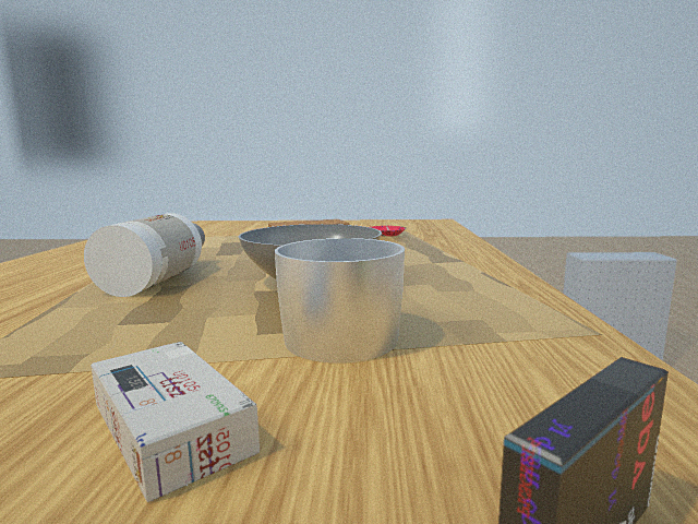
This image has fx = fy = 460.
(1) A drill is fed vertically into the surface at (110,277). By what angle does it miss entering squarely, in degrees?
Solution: 90
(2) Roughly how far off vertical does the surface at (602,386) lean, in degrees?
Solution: 90
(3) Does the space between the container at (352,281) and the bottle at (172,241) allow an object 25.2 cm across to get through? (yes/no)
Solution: No
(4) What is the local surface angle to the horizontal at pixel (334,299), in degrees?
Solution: 87
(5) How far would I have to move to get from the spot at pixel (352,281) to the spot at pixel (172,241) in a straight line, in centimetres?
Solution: 22.6
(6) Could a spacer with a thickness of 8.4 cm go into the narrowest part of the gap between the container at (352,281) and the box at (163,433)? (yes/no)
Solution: No
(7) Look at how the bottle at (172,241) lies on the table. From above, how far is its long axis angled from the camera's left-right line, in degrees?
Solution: 83
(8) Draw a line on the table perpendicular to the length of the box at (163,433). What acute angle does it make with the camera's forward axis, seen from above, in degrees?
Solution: 51
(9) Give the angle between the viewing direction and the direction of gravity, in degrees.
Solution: 78
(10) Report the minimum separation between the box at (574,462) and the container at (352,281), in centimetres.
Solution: 11.9
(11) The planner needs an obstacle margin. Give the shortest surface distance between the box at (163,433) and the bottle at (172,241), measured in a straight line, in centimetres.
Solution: 16.1
